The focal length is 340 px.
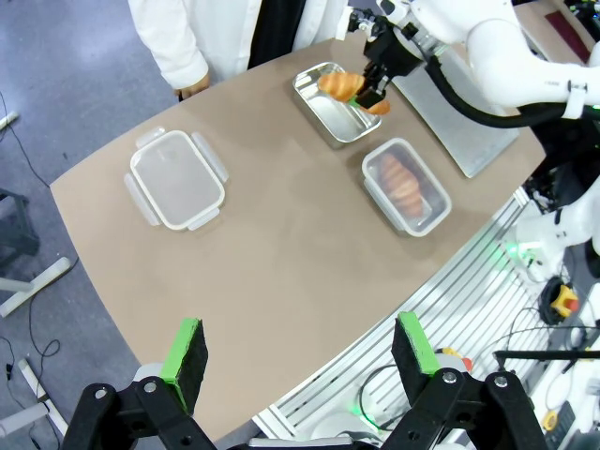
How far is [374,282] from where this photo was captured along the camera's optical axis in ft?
2.113

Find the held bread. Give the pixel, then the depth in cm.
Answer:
[350,86], 55.3 cm

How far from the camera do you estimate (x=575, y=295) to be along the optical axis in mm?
823

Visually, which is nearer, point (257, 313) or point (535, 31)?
point (257, 313)

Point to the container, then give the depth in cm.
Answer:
(407, 185), 66.2 cm

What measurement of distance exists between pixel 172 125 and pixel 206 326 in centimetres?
40.0

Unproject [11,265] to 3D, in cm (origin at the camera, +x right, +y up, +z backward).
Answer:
(-143.0, -17.7, -124.7)

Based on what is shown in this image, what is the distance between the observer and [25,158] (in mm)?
1367

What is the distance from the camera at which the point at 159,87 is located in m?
1.601

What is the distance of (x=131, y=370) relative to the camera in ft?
4.198

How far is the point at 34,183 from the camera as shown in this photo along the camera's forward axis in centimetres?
135.7

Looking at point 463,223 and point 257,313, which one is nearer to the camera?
point 257,313

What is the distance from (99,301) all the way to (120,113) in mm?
946

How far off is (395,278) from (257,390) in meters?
0.340

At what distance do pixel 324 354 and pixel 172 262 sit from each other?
1.054 feet

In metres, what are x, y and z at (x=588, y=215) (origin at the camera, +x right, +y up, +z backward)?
(0.733, 0.038, -0.641)

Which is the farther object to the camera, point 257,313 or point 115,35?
point 115,35

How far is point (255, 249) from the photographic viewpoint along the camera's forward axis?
614 millimetres

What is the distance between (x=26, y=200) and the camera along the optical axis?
132.9cm
